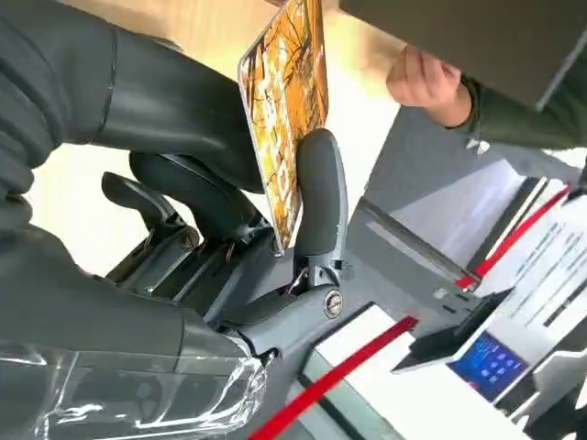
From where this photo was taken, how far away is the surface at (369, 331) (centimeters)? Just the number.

398

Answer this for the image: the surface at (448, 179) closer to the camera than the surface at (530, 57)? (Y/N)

N

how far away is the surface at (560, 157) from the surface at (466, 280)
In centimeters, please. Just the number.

189

